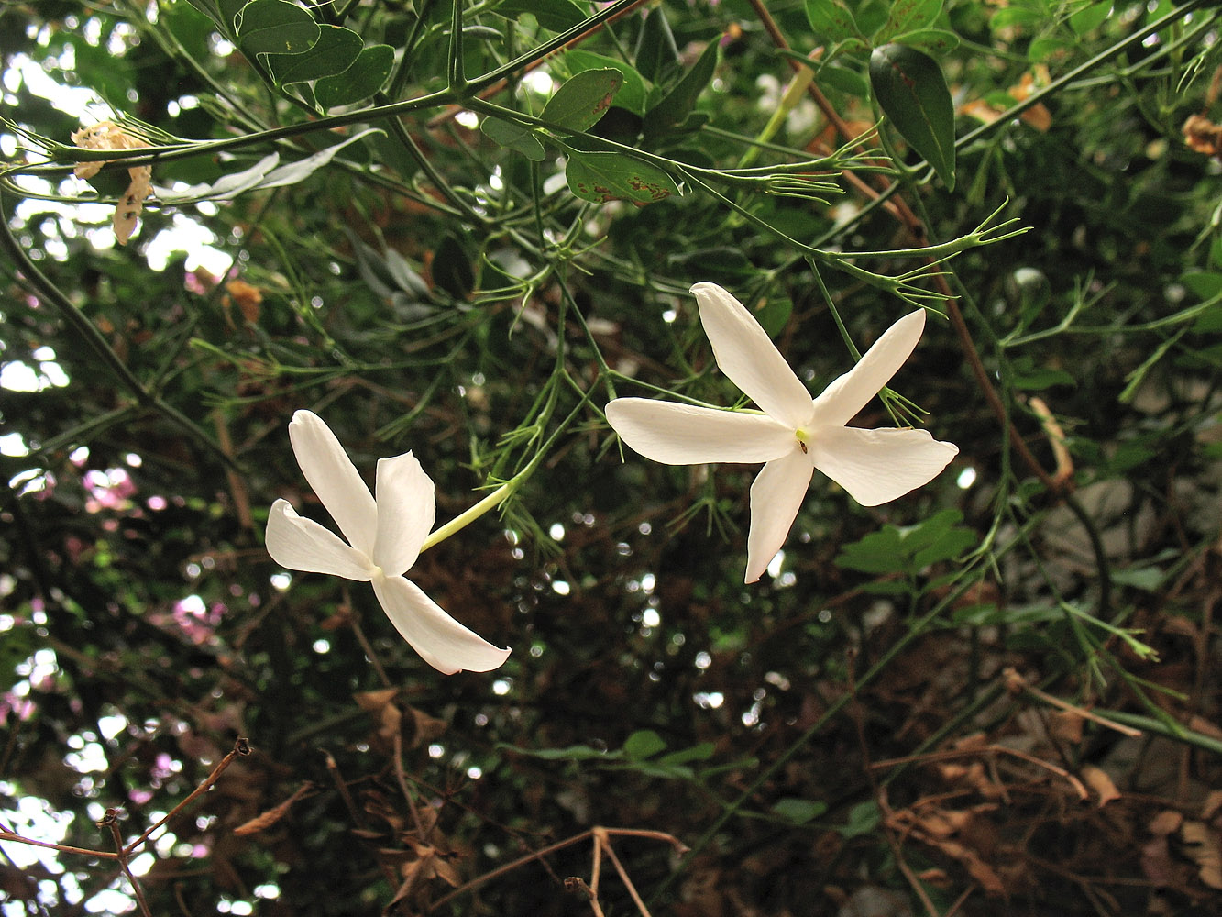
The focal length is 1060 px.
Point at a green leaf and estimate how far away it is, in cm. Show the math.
Location: (258, 176)
Edges: (160, 201), (380, 132)
Size in the image = √((380 - 160)² + (201 - 132)²) = 231 px
Real size ≈ 2.9 cm
Depth = focal length × real size / size in the image = 1060 × 2.9 / 231 = 13.3 cm
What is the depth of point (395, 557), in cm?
12.8
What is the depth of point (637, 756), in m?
0.19
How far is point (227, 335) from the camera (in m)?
0.20
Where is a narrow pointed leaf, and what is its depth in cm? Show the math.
Location: (917, 104)
Edges: (886, 44), (953, 187)
Size in the image = √((953 - 886)² + (187 - 44)²) = 158 px
Real size ≈ 1.9 cm
Depth = focal length × real size / size in the image = 1060 × 1.9 / 158 = 12.7 cm
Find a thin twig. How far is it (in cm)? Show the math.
Location: (195, 792)
Edges: (124, 855), (248, 743)
Size in the image = √((248 - 124)² + (855 - 743)²) = 167 px
Real size ≈ 1.9 cm
Depth = focal length × real size / size in the image = 1060 × 1.9 / 167 = 12.1 cm
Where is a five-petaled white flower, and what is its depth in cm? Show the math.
Location: (787, 425)
Edges: (613, 400), (956, 449)
Size in the image = √((956 - 613)² + (449 - 400)²) = 346 px
Real size ≈ 4.0 cm
Depth = focal length × real size / size in the image = 1060 × 4.0 / 346 = 12.3 cm
